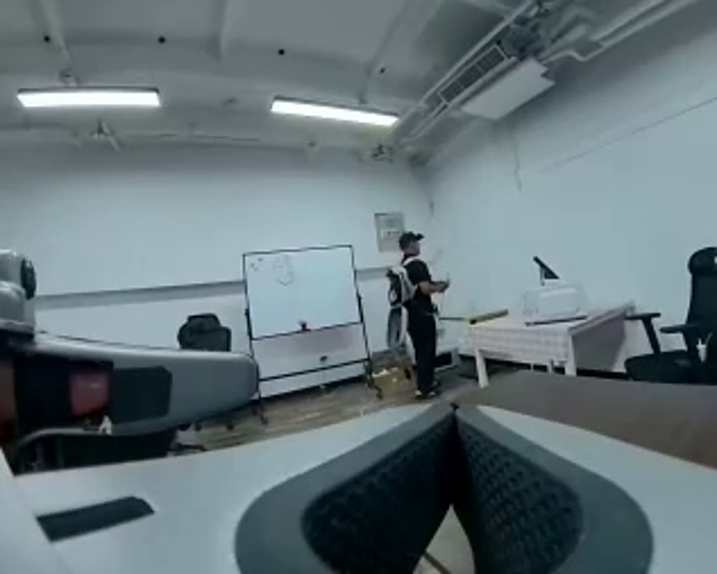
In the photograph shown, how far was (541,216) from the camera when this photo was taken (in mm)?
2963

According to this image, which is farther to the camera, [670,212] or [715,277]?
[670,212]

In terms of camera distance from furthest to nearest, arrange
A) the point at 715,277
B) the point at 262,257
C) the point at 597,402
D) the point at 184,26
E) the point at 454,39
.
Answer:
the point at 262,257, the point at 454,39, the point at 184,26, the point at 715,277, the point at 597,402

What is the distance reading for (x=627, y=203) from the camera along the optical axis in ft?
6.852

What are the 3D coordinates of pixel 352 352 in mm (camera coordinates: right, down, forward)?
(-83, 823, 4397)

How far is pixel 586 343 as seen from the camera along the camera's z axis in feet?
8.589

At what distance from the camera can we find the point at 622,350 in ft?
7.539

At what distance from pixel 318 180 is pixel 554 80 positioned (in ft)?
9.826

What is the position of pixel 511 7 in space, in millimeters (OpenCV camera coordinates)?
(1106, -2253, 2018)

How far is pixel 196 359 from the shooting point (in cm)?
15.0

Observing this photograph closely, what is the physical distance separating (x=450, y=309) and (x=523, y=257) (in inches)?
60.93

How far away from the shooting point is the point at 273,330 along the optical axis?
12.039 ft

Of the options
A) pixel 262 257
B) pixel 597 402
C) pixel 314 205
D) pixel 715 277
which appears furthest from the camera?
pixel 314 205

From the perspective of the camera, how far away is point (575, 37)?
5.748ft

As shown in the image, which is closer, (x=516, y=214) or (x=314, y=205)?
(x=516, y=214)

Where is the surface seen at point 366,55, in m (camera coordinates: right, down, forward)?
(-0.028, -2.210, 2.914)

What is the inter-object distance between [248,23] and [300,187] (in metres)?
2.050

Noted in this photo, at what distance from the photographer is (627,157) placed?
2019 mm

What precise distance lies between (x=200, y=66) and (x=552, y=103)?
127.33 inches

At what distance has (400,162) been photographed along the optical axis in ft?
15.461

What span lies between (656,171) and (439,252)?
3.117 m

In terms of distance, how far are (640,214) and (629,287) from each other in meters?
0.607
